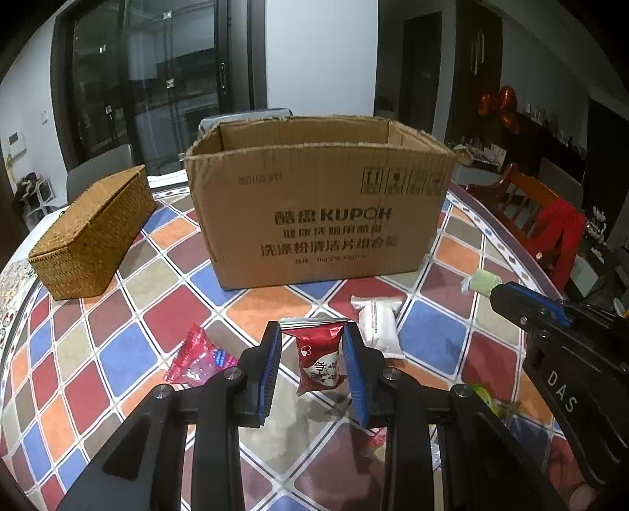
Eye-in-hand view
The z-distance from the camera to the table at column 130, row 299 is 9.4 inches.
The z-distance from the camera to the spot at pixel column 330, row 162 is 6.5 inches.
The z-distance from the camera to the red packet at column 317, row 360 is 4.5 inches.
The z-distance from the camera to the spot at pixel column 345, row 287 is 10.2 inches.
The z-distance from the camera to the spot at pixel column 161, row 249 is 12.2 inches.
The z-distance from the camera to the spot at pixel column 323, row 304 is 9.6 inches.
